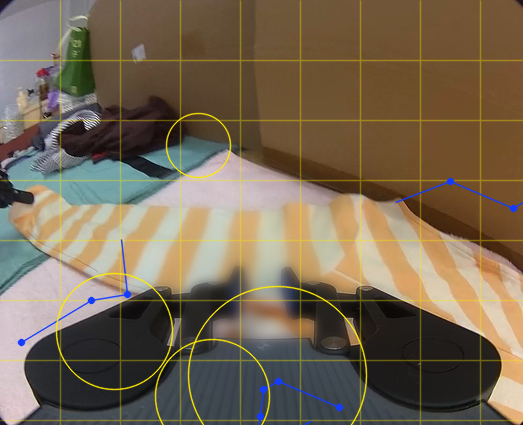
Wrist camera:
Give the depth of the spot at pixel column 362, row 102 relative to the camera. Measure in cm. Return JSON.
{"result_cm": 22.6}
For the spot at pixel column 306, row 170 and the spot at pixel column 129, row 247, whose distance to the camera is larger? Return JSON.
{"result": "spot at pixel column 306, row 170"}
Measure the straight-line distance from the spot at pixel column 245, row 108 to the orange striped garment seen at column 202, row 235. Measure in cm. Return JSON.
{"result_cm": 26.3}
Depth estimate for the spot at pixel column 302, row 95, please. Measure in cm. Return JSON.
{"result_cm": 26.9}
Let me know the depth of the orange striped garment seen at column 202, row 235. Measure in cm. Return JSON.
{"result_cm": 20.0}
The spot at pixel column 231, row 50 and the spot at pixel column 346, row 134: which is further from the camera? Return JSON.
{"result": "spot at pixel column 231, row 50"}
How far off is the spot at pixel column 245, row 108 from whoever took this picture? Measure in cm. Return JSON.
{"result_cm": 37.9}
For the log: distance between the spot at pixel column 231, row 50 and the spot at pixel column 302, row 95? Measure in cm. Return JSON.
{"result_cm": 16.7}
